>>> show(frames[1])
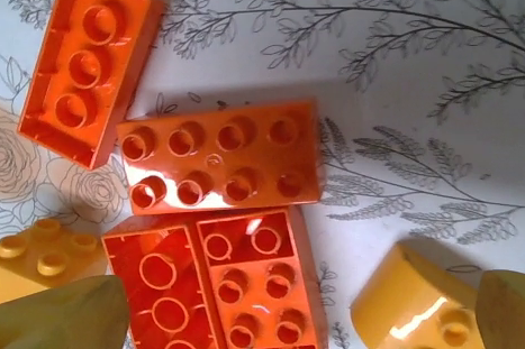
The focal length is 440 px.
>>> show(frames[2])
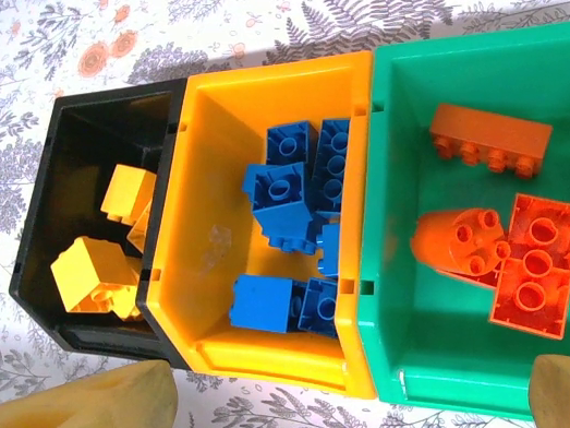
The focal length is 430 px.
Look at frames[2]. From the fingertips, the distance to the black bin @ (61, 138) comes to 0.305 m.
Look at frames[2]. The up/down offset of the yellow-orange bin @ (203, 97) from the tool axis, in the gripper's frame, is 0.027 m up.
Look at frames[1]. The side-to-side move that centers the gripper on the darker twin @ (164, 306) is 0.046 m left.
